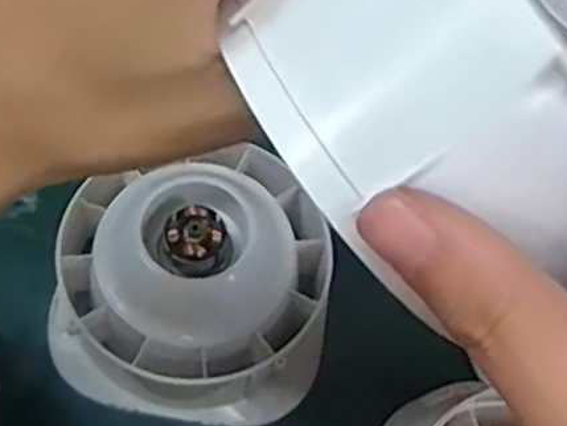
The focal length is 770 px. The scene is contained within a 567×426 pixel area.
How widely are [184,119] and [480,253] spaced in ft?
0.226

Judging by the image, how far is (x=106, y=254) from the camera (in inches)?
14.09

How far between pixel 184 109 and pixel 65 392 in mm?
248

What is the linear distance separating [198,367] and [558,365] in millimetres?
237

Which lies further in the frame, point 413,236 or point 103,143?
point 103,143

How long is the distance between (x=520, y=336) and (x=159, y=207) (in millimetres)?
252

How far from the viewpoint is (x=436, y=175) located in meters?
0.137

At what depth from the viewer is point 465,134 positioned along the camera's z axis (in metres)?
0.132

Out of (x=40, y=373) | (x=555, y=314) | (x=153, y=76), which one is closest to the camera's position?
(x=555, y=314)

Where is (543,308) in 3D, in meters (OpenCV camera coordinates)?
(0.041, 0.015, 0.126)

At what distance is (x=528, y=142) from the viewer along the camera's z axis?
13.0 cm

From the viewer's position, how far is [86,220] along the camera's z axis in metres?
0.375

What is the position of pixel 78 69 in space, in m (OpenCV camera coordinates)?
(-0.041, -0.029, 0.152)

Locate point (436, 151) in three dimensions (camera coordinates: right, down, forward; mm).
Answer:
(26, -11, 135)

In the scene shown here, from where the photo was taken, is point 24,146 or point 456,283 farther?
point 24,146

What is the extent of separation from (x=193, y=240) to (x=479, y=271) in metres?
0.230

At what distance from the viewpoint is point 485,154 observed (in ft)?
0.438

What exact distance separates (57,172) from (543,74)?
0.105 m

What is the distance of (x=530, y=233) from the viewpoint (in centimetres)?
14.1

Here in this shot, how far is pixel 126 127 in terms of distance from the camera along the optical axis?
161 mm

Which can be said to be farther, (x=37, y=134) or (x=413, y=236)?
(x=37, y=134)

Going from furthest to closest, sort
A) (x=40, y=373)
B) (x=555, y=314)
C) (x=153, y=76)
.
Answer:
(x=40, y=373), (x=153, y=76), (x=555, y=314)

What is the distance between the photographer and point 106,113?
15.8cm
